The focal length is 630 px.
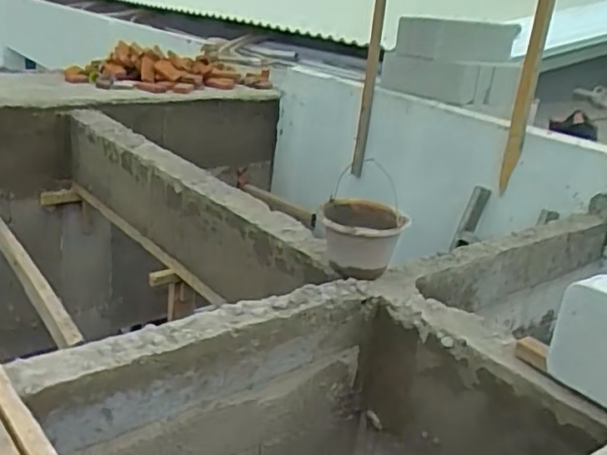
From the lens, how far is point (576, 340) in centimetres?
112.5

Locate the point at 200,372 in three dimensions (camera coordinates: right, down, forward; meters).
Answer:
(-0.219, 0.309, 1.320)

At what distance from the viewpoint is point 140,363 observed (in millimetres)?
1212

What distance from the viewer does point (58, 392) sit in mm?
1111

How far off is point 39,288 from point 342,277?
1302mm

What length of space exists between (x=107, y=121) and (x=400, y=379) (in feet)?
6.140

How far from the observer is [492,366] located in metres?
1.407

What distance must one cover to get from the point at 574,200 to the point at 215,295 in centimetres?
138.1

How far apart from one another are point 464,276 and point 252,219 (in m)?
0.665

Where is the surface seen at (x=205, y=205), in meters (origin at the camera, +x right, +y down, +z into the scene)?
(-0.342, -0.077, 2.171)

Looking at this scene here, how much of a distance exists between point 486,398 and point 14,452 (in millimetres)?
958

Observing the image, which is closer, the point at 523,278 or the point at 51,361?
the point at 51,361

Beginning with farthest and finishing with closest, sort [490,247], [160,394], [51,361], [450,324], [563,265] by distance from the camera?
[563,265], [490,247], [450,324], [160,394], [51,361]

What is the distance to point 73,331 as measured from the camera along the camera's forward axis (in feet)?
6.650

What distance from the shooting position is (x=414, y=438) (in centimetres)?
158.3

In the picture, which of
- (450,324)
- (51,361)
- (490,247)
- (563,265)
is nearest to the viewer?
(51,361)

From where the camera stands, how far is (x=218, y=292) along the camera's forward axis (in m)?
2.171

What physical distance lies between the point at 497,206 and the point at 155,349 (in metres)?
1.831

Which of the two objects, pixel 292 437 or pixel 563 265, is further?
pixel 563 265

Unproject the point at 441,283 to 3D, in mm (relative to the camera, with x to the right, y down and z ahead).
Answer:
(382, 156, 1767)

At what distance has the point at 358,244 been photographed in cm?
162.5

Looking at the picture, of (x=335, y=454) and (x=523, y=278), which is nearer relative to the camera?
(x=335, y=454)

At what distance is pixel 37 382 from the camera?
109.5 cm
